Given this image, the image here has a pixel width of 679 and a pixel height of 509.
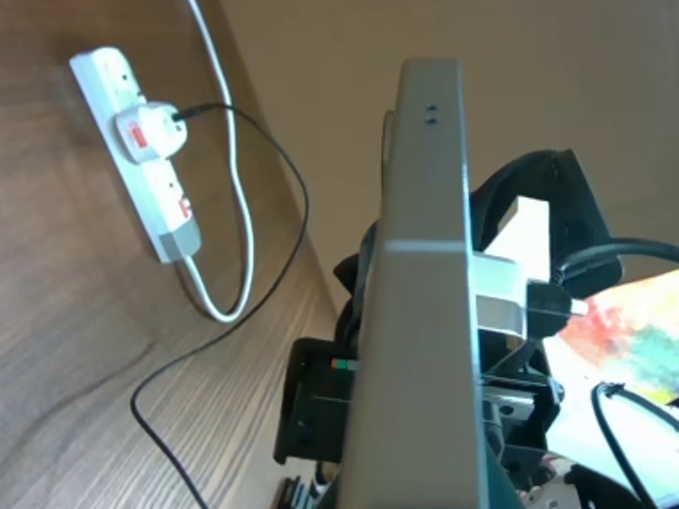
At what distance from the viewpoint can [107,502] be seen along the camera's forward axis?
45.6 centimetres

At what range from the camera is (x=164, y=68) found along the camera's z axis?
0.689 meters

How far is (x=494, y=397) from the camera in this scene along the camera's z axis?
0.670 ft

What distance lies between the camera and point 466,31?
0.833 m

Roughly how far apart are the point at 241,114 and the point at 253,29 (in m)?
0.150

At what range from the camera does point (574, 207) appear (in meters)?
0.233

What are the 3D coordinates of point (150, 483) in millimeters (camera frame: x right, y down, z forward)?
(-153, 189, 503)

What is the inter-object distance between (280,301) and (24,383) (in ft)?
1.467

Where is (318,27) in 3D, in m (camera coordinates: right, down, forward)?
(-0.029, -0.339, 0.873)

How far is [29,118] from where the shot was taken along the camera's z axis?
47.8cm

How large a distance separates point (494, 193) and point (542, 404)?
0.305ft

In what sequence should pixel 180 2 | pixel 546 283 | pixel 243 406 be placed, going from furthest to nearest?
pixel 180 2
pixel 243 406
pixel 546 283

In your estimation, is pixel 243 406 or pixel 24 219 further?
pixel 243 406

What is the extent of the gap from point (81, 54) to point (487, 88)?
0.552m

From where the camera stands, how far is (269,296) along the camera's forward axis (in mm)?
807

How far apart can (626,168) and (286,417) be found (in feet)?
2.681

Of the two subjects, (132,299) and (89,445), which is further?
(132,299)

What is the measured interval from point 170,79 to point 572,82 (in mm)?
560

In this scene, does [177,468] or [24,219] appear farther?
[177,468]

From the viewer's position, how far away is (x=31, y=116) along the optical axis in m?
0.480

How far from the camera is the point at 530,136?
0.867m

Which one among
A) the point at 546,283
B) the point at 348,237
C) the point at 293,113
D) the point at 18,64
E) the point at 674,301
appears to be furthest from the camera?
the point at 674,301

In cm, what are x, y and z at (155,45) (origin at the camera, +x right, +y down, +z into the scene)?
(-20.1, -23.4, 68.0)
